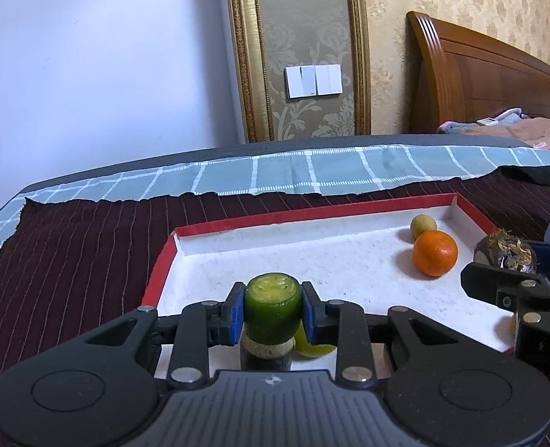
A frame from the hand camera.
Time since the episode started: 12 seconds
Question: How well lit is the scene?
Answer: It is evenly and brightly lit, with the objects easy to see.

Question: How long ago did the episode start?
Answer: 12 seconds ago

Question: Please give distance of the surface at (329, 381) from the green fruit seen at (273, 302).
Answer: 7.3cm

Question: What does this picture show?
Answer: A black gripper holds a round green object over a white, red-rimmed tray with several round items in it, on a bed with a dark striped cover.

